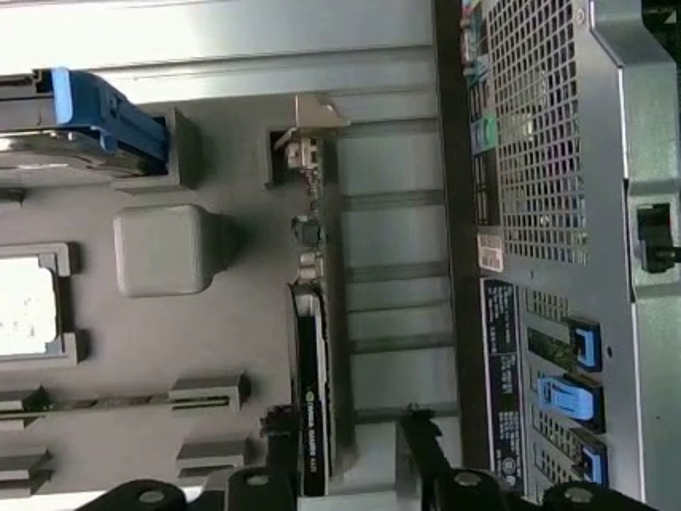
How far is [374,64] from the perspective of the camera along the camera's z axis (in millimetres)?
341

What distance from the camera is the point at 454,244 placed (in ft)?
1.093

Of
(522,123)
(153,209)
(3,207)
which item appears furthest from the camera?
(3,207)

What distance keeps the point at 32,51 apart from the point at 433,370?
0.924 feet

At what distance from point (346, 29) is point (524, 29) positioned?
0.121 m

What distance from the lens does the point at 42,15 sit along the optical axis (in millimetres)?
331

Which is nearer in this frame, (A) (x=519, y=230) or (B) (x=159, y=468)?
(A) (x=519, y=230)

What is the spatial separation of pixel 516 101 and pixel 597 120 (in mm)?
74

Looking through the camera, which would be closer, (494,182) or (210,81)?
(494,182)

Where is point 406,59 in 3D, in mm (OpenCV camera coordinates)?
(36, -107, 341)

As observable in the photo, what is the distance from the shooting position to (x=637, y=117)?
0.590 ft

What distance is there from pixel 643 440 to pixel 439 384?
0.562 feet

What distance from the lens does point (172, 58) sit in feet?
1.102

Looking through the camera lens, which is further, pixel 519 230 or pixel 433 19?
pixel 433 19

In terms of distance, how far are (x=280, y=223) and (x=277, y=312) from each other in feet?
0.159

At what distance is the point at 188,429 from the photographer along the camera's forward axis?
0.339m

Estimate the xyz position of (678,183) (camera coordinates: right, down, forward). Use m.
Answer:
(0.097, -0.021, 0.182)

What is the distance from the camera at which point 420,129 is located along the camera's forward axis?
34.4cm

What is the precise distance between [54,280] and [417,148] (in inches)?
8.09

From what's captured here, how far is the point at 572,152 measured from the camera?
21.7 centimetres

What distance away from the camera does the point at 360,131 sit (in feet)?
1.128

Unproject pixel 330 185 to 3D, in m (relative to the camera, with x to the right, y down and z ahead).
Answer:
(-0.006, -0.038, 0.341)

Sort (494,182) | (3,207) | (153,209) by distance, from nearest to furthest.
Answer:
1. (153,209)
2. (494,182)
3. (3,207)
